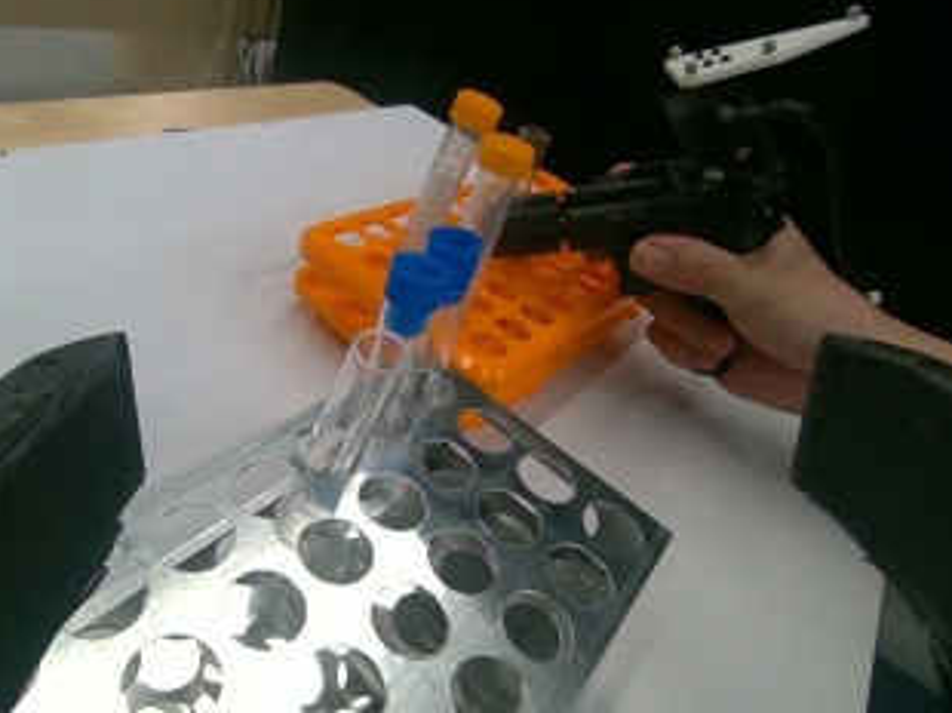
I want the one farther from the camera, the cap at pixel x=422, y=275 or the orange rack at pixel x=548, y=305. the orange rack
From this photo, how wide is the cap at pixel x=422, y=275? 0.6 inches
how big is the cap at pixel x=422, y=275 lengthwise 0.9 inches
